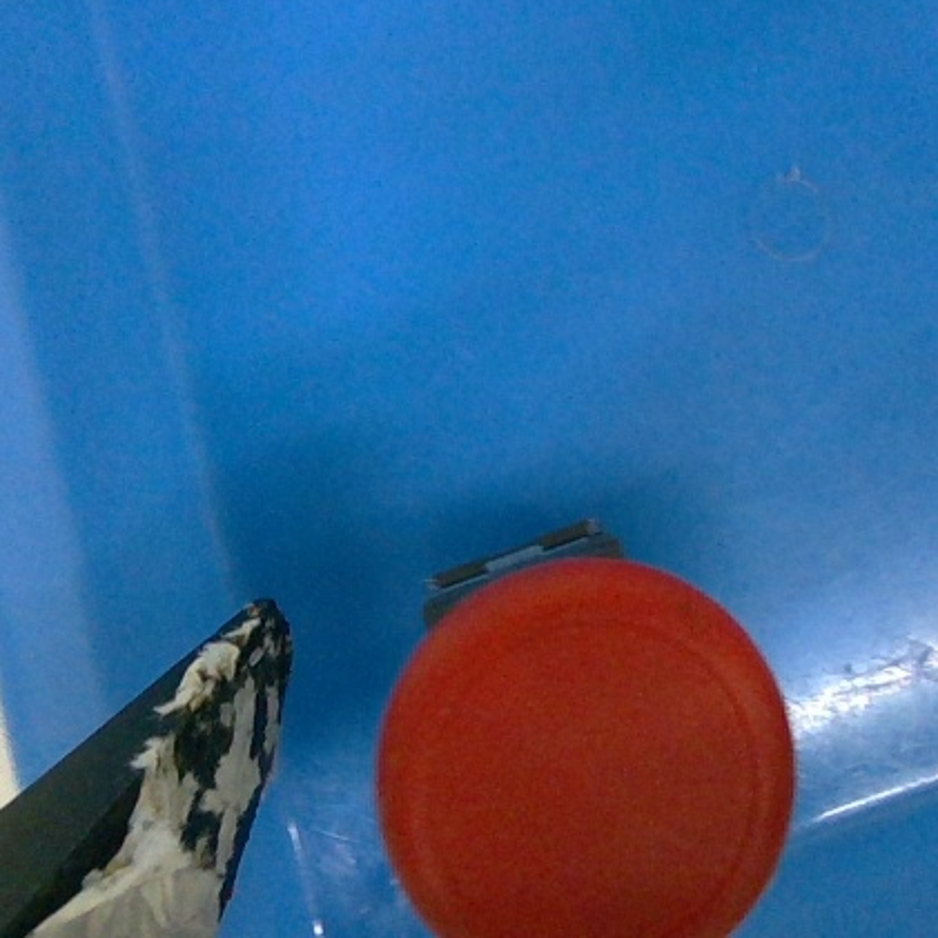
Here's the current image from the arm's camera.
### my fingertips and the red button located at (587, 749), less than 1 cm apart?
No

